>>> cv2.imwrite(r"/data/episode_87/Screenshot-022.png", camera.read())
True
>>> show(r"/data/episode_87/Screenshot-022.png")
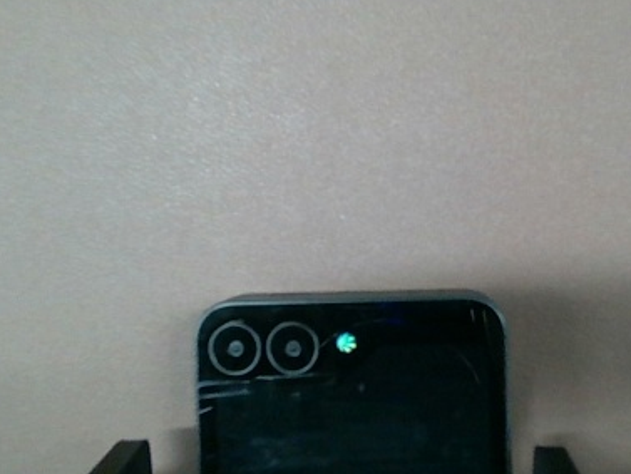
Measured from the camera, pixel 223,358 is 0.153 m away.
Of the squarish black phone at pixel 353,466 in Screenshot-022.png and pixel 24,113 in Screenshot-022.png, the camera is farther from pixel 24,113 in Screenshot-022.png.
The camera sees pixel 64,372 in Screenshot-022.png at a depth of 0.175 m.
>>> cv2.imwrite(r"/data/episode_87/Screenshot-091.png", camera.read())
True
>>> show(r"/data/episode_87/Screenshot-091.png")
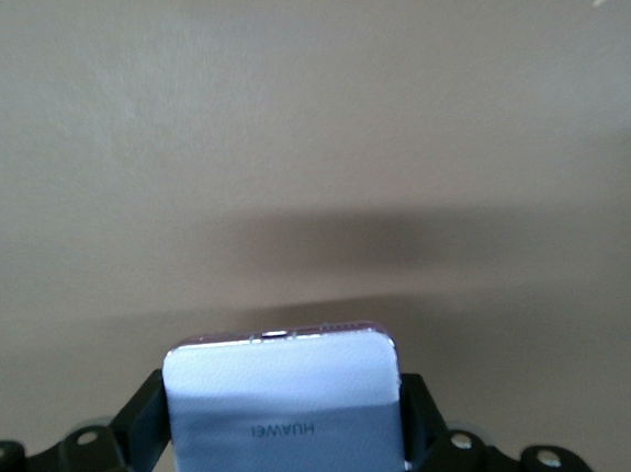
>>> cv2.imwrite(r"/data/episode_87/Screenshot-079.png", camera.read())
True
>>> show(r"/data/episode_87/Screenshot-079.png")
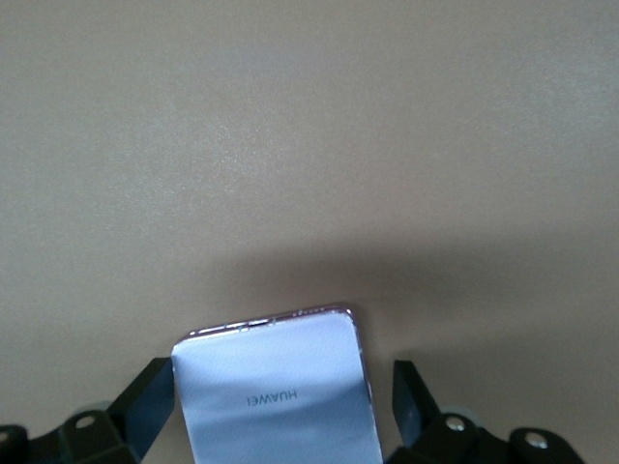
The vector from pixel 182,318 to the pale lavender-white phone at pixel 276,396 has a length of 0.052 m.
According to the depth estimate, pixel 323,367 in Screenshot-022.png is 0.150 m from the camera.
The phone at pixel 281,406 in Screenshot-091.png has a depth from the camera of 0.134 m.
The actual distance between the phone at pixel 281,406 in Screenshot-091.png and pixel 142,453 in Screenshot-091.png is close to 0.042 m.
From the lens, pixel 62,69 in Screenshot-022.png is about 0.174 m away.
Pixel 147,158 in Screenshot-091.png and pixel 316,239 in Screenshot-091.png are 0.087 m apart.
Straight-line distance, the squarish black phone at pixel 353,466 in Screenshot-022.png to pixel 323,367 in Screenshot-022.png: 0.024 m.
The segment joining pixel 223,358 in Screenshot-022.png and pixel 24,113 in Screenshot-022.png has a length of 0.084 m.
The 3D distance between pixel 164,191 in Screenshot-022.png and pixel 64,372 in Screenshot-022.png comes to 0.053 m.
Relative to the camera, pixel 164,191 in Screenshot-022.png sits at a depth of 0.170 m.
